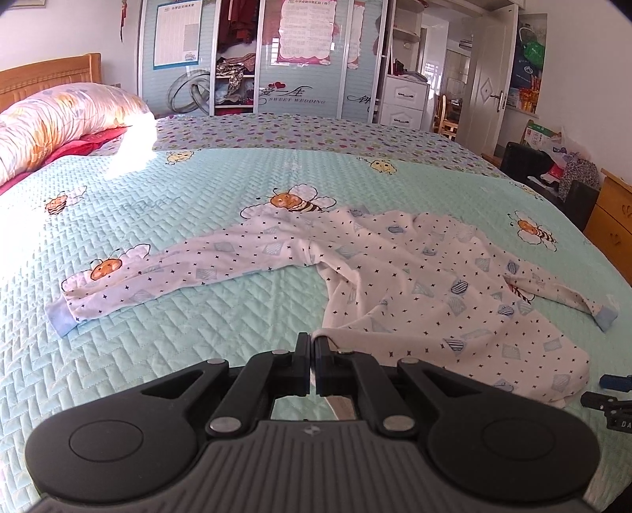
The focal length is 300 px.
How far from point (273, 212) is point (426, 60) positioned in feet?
15.11

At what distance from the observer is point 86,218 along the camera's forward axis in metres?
0.46

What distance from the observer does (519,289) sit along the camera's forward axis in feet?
1.24

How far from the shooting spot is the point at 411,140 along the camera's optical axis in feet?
4.06

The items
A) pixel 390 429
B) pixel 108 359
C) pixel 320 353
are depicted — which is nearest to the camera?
pixel 390 429

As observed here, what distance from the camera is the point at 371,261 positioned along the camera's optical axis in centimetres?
37.4

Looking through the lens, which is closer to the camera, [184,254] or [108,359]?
[108,359]

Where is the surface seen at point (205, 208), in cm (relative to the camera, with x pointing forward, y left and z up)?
(49.0, 18.6, 10.4)

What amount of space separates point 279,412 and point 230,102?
2.59 m

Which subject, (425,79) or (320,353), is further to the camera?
(425,79)

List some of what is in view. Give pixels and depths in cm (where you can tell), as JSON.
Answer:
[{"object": "mint quilt", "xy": [198, 336], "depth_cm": 27.3}, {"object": "wardrobe", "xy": [277, 59], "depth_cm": 189.2}, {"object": "flowered pillow", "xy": [59, 122]}, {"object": "white long-sleeved shirt", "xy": [415, 276], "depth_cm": 35.7}, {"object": "wooden cabinet", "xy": [612, 233]}]

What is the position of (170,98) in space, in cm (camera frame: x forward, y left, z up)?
(199.9, 120.6, 144.8)

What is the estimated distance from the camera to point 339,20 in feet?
5.57

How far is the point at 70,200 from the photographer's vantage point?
0.51m

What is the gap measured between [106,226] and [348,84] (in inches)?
88.99

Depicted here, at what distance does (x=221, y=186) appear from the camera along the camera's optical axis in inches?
22.57

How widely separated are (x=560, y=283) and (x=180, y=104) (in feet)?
8.82

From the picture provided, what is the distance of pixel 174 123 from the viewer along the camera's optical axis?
1.25 metres
